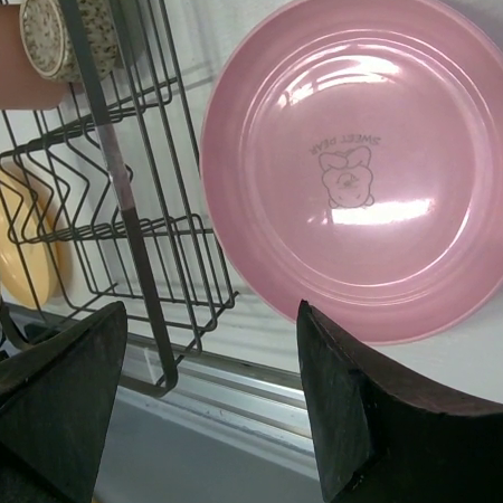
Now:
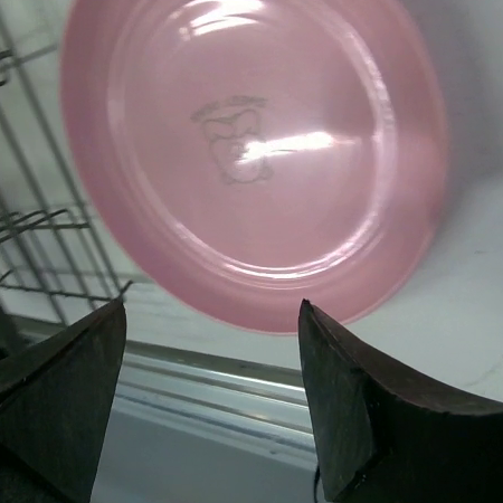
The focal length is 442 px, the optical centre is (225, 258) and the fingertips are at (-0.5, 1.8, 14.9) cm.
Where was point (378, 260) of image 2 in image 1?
[460, 284]
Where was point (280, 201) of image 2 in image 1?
[377, 225]
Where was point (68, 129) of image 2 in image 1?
[203, 150]
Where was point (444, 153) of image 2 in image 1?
out of view
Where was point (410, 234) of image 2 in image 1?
[494, 262]
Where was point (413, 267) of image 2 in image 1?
[494, 291]
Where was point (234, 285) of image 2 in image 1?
[320, 298]
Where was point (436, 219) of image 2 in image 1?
out of view
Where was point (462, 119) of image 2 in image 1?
out of view
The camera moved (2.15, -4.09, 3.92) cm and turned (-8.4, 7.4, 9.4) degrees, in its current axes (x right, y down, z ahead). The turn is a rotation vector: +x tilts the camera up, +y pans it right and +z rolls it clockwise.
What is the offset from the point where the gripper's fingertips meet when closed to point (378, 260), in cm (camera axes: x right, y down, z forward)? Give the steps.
Same point in image 1: (460, 284)
Lens distortion: small
Without the rotation = (460, 284) rotated by (8.4, -7.4, -9.4) degrees = (389, 187)
Shift in y = 187 − 260 = -73 px
Pixels from centre = 187 − 258 = -71 px
Depth = (focal length × move down − pixels from centre × move ahead) / shift = (442 × (-4.09) − (-71) × 3.92) / (-73) = (-1807.78 − (-278.32)) / (-73) = -1529.46 / (-73) = 21.0 cm
Right of the camera = (x − centre x) × depth / focal length = (378 − 225) × 21.0 / 442 = 7.3 cm
Down from the camera = (y − centre y) × depth / focal length = (260 − 258) × 21.0 / 442 = 0.1 cm
From the fingertips = (right, down, depth) − fingertips = (7.3, 0.1, 21.0) − (-0.5, 1.8, 14.9) = (7.8, -1.7, 6.1) cm
Between the fingers? no
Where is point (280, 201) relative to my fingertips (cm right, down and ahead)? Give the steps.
Same point in image 1: (377, 225)
Lens distortion: small
Without the rotation = (377, 225) rotated by (8.4, -7.4, -9.4) degrees = (306, 141)
Shift in y = 141 − 201 = -60 px
Pixels from centre = 141 − 258 = -117 px
Depth = (focal length × move down − pixels from centre × move ahead) / shift = (442 × (-4.09) − (-117) × 3.92) / (-60) = (-1807.78 − (-458.64)) / (-60) = -1349.14 / (-60) = 22.5 cm
Right of the camera = (x − centre x) × depth / focal length = (280 − 225) × 22.5 / 442 = 2.8 cm
Down from the camera = (y − centre y) × depth / focal length = (201 − 258) × 22.5 / 442 = -2.9 cm
From the fingertips = (right, down, depth) − fingertips = (2.8, -2.9, 22.5) − (-0.5, 1.8, 14.9) = (3.3, -4.7, 7.6) cm
Between the fingers? no
